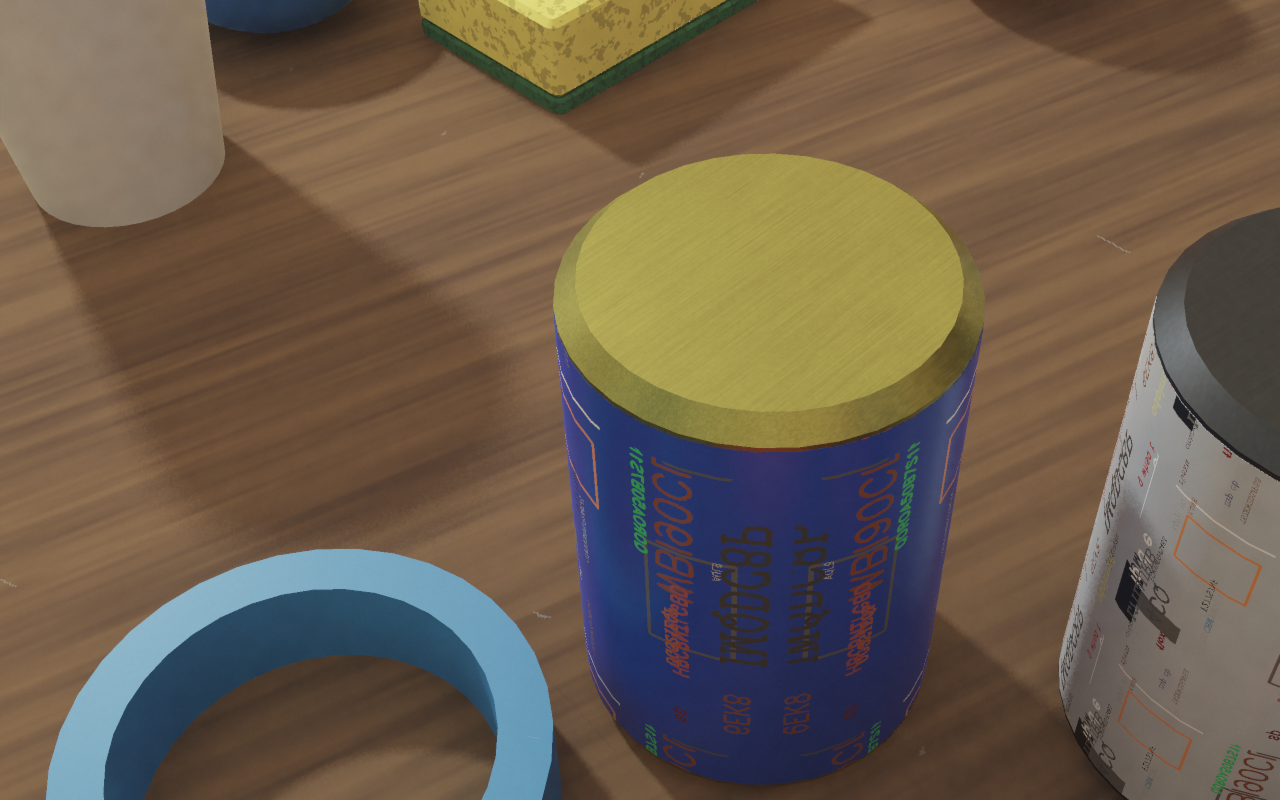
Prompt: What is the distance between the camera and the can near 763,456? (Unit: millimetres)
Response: 250

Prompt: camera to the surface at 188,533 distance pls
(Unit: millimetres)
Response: 378

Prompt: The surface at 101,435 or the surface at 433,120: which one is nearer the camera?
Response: surface at 101,435

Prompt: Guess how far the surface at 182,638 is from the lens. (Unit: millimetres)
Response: 327

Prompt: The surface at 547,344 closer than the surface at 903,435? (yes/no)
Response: No.

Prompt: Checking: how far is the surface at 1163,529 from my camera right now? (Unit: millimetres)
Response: 270

